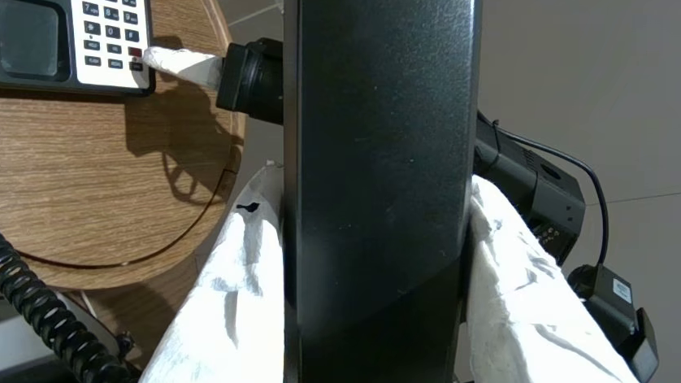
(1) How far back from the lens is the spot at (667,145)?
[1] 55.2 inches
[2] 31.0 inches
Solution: 2
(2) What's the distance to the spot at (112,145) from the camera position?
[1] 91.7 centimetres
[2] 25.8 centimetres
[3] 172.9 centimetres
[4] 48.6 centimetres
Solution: 4
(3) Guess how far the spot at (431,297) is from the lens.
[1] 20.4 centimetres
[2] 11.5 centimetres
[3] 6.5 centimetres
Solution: 2
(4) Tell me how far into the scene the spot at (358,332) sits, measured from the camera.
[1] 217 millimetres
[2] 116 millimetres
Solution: 2
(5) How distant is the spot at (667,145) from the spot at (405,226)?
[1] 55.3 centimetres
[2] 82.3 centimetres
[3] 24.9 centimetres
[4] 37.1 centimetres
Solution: 2
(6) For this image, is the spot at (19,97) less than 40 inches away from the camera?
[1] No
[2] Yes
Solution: 2
